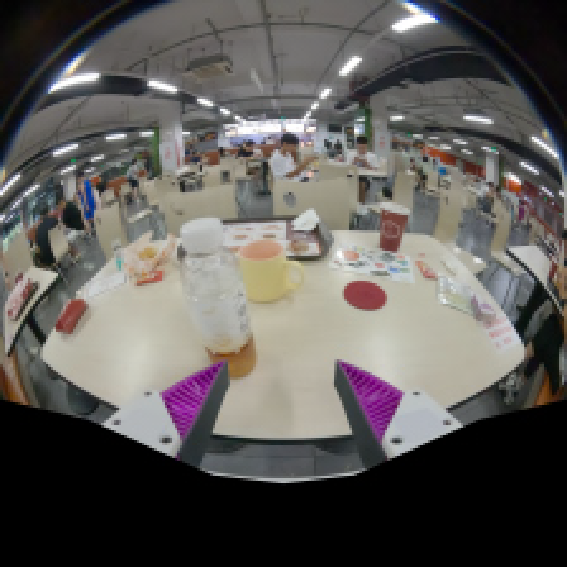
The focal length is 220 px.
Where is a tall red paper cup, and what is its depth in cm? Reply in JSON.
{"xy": [393, 216], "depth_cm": 51.1}
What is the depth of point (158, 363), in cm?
29.4
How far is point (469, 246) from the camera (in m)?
2.435
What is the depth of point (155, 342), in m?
0.330
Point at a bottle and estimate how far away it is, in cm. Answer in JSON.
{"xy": [211, 279], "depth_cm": 19.3}
